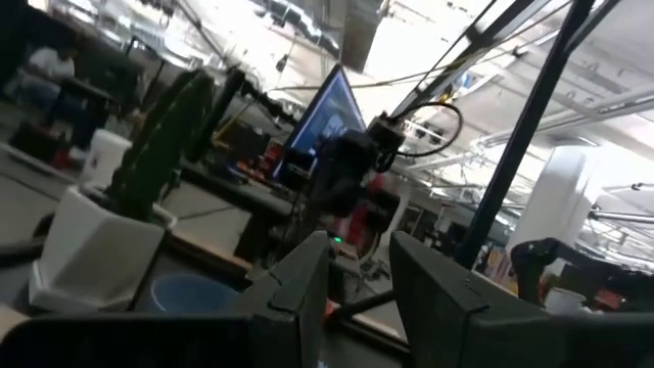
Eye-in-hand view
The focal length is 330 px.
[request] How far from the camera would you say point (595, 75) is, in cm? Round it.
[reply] Around 304 cm.
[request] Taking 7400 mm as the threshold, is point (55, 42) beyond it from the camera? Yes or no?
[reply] no
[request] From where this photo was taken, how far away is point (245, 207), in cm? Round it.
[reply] 124 cm.
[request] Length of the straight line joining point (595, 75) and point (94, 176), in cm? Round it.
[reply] Just about 512 cm.
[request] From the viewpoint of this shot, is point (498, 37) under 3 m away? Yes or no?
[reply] yes
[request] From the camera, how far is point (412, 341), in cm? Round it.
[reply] Roughly 8 cm from the viewpoint.
